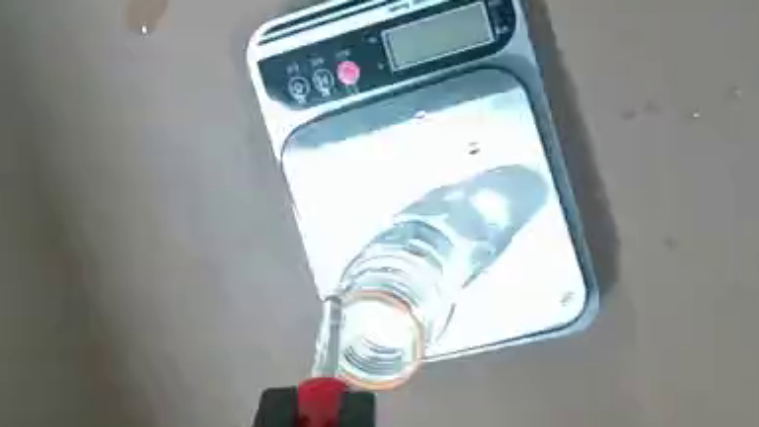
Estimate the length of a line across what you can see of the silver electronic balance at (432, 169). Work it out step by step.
Actual size ≈ 14.0 cm
Edge pixels: (295, 210), (553, 133)
Size in the image = √((553 - 295)² + (210 - 133)²) = 269 px
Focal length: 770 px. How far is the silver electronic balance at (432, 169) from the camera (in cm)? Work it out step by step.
Distance from the camera = focal length · actual size / size in the image = 770 · 14.0 / 269 = 40.1 cm
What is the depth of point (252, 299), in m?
0.466
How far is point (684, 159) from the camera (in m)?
0.396
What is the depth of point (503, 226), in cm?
38.8
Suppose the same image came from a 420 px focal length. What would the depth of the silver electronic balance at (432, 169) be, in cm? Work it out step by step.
Distance from the camera = focal length · actual size / size in the image = 420 · 14.0 / 269 = 21.9 cm
